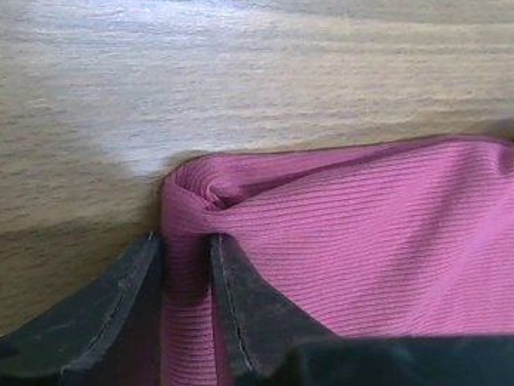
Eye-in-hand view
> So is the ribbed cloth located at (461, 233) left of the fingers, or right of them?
right
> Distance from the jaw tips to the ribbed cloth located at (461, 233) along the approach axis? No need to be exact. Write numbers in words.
one inch
